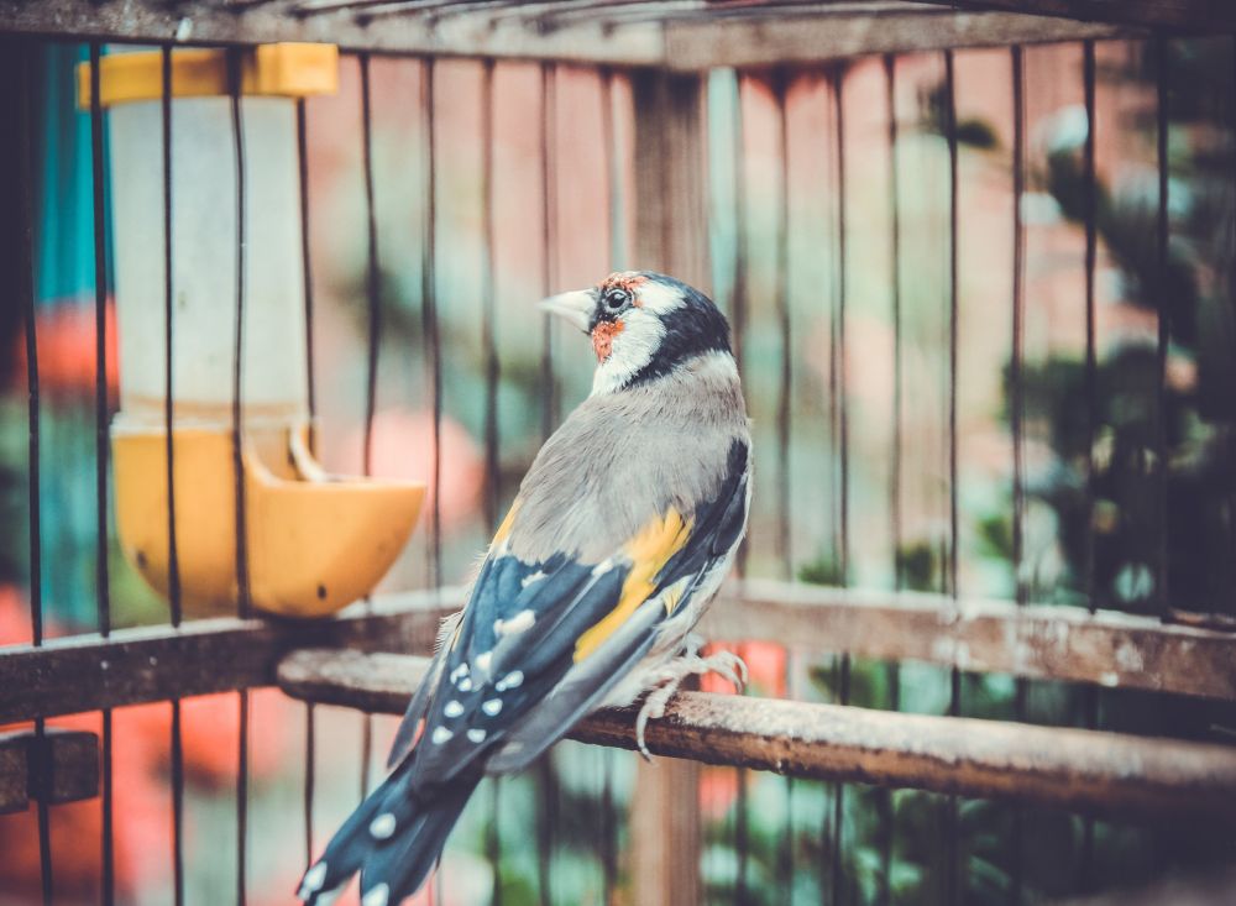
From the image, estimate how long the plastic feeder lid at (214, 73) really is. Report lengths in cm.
5.0
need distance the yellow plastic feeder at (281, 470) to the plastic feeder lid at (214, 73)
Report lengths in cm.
7.8
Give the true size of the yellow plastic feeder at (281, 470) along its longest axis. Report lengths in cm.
10.9
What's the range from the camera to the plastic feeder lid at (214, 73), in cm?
37.5
